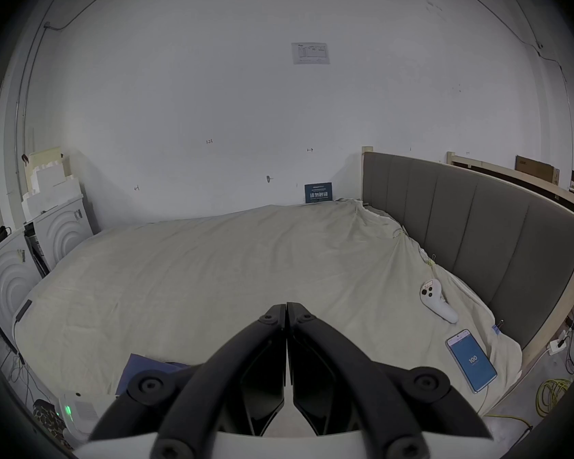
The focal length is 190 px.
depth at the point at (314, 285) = 0.52 m
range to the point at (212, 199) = 1.19 m
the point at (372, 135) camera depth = 1.08 m
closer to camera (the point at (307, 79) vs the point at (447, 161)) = the point at (307, 79)
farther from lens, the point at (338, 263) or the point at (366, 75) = the point at (366, 75)
